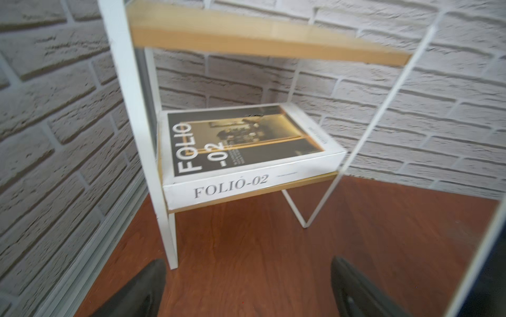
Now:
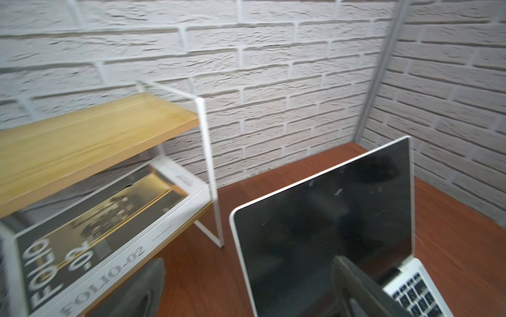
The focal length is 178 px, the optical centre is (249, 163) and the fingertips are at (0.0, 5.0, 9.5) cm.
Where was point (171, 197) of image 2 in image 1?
[303, 144]
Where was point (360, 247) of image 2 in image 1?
out of view
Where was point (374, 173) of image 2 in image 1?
out of view
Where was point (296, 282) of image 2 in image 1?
out of view
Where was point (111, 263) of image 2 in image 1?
[242, 174]
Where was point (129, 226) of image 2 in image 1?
[260, 150]
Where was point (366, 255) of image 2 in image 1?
out of view
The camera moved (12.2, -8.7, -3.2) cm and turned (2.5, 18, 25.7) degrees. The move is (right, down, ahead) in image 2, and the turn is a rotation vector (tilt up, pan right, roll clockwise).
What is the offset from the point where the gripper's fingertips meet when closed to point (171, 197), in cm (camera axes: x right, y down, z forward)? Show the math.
In image 1: (303, 144)
Lens distortion: small
Without the rotation = (303, 144) rotated by (-2.5, -18, -25.7) degrees = (236, 144)
Shift in x = 236 - 171 = 65 px
Pixels from centre = 236 - 249 = -13 px
Depth = (focal length * move right - pixels from centre * move ahead) / shift = (178 * 12.2 - (-13) * (-3.2)) / 65 = (2171.6 - 41.6) / 65 = 2130 / 65 = 32.8 cm
Right of the camera ≈ -14.3 cm
Down from the camera ≈ 5.9 cm
From the fingertips = (right, down, depth) - fingertips = (-14.3, 5.9, 32.8) - (0.0, 5.0, 9.5) = (-14.3, 0.9, 23.3) cm
Is that point where the fingertips would close? no
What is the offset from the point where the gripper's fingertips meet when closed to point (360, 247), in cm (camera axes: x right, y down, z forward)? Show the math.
In image 1: out of view, so can't triangulate
Estimated depth ≈ 25.9 cm
Right of the camera ≈ 16.4 cm
Down from the camera ≈ 11.5 cm
From the fingertips = (right, down, depth) - fingertips = (16.4, 11.5, 25.9) - (0.0, 5.0, 9.5) = (16.4, 6.5, 16.4) cm
Is that point where the fingertips would close? no
